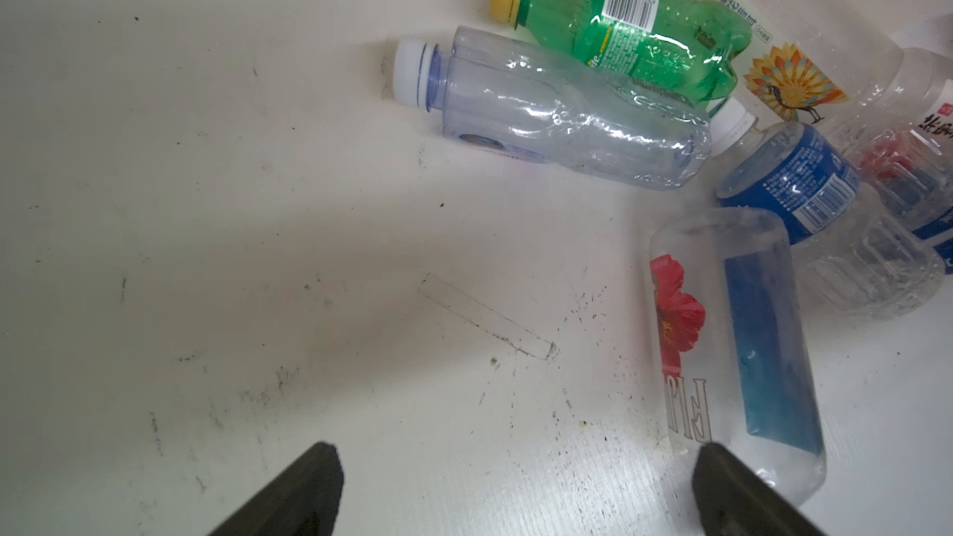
Prompt: Switching this landscape shot to portrait by rotating it 90 degrees to the left, is the green bottle at column 601, row 12 below or above the white cap at column 413, row 56?
Response: above

Prompt: If I want to set a napkin beside the green bottle at column 601, row 12 on the side away from the white cap at column 413, row 56, which side of the green bottle at column 601, row 12 is that in the image, left or right?
Response: right

